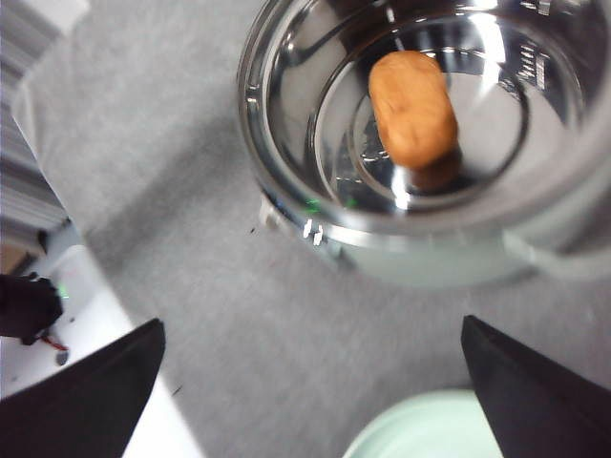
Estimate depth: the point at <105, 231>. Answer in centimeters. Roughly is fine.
49 cm
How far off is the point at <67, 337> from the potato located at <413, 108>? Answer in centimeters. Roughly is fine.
42 cm
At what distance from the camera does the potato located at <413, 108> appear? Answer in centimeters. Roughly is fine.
28 cm
